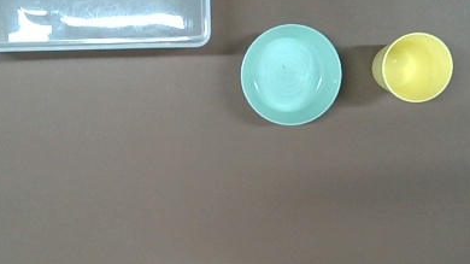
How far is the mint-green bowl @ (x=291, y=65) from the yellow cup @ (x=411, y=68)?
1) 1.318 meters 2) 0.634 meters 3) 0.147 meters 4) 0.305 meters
3
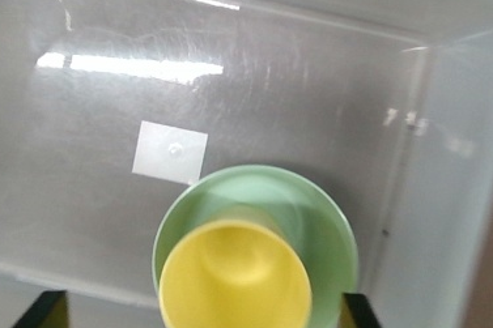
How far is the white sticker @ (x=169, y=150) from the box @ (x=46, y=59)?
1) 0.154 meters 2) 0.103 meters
2
